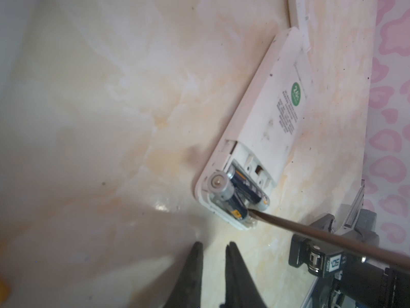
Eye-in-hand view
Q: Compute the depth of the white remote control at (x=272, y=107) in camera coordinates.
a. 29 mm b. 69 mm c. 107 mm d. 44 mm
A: c
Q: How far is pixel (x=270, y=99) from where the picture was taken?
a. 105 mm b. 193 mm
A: a
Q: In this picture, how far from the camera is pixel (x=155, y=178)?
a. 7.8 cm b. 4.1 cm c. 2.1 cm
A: a
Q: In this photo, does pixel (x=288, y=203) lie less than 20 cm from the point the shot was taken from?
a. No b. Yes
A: b
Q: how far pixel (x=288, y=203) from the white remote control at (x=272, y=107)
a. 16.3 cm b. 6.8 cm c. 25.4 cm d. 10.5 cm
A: d
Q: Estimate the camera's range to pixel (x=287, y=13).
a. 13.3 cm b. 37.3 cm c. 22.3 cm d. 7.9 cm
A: a
